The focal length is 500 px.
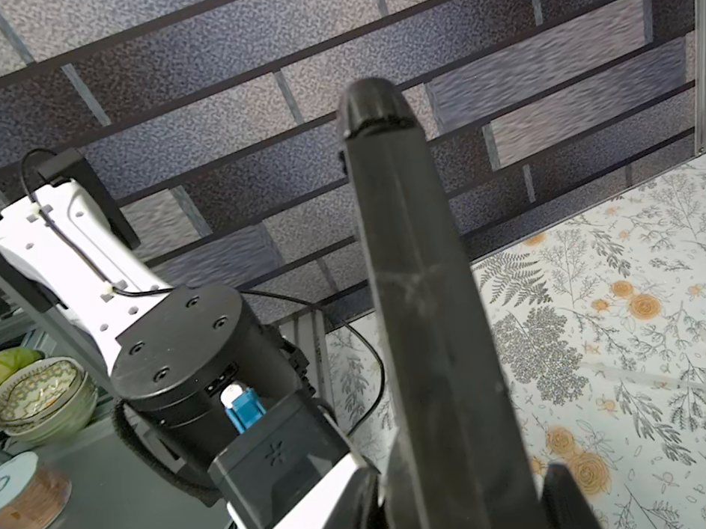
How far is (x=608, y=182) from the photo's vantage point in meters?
0.807

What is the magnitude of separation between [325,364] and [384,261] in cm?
69.4

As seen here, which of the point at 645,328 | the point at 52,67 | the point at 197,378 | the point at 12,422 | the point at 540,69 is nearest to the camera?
the point at 197,378

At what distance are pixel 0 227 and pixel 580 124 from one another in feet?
2.333

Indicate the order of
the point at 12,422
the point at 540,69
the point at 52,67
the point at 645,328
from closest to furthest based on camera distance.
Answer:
the point at 645,328
the point at 52,67
the point at 540,69
the point at 12,422

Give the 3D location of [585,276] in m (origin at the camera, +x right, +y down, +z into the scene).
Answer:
(0.331, 0.016, 0.666)

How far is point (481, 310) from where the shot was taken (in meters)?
0.071

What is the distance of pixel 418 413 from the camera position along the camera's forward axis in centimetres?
6.7

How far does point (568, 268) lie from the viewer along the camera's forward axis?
0.688 m

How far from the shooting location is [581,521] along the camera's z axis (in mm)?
77

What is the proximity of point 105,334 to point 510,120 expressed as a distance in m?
0.580

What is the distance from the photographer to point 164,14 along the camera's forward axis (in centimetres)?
59.4

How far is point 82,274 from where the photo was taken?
384 millimetres

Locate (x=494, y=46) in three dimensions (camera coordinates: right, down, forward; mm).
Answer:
(199, -284, 651)

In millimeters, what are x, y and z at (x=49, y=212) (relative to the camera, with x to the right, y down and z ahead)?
(-205, -37, 402)

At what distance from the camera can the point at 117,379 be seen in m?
0.224

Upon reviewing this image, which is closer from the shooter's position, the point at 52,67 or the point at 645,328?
the point at 645,328

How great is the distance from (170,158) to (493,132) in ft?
1.452

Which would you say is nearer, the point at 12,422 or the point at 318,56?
the point at 318,56

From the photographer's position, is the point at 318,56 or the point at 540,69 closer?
the point at 318,56

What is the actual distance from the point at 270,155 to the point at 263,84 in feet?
0.298

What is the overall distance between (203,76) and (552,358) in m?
0.534

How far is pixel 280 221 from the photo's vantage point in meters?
0.758
